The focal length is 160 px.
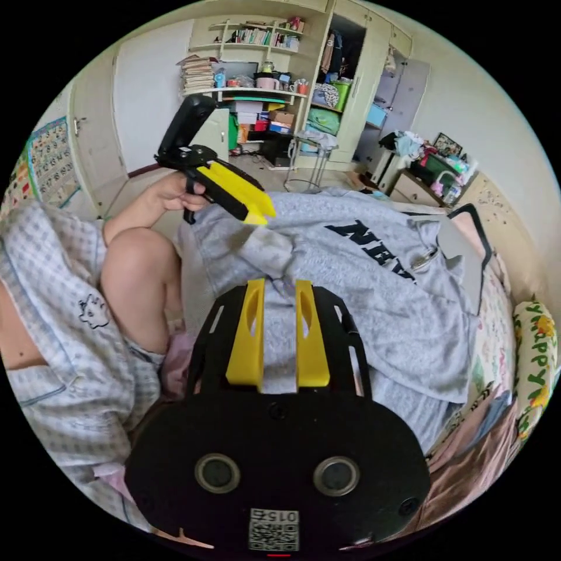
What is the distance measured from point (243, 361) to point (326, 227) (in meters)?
0.315

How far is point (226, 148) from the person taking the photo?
1290 mm

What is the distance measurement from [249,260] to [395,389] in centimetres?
28.8

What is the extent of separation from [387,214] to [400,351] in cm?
40.1

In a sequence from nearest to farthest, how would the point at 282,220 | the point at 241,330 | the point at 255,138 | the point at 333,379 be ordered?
the point at 333,379
the point at 241,330
the point at 282,220
the point at 255,138

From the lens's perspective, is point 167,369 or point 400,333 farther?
point 167,369

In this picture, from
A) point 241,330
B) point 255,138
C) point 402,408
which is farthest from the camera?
point 255,138

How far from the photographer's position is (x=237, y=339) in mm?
74

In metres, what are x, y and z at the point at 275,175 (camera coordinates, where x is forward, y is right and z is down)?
(1.543, -0.059, -1.177)

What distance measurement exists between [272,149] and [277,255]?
197.6 cm

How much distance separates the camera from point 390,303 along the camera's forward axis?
238mm

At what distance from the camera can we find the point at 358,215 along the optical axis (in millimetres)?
379

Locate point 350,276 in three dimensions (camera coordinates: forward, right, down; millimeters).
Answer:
(252, 113, -14)

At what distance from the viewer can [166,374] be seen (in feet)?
1.102

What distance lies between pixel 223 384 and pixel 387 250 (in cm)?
39.6

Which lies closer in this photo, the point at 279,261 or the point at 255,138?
the point at 279,261

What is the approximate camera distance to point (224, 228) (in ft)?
0.847

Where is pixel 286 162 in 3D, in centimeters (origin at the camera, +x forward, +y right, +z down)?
(157.2, 5.8, -138.2)

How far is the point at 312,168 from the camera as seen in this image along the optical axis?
178.6 cm

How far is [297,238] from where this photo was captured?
0.855 ft

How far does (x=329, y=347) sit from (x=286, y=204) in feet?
1.026

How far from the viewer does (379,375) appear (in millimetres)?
181
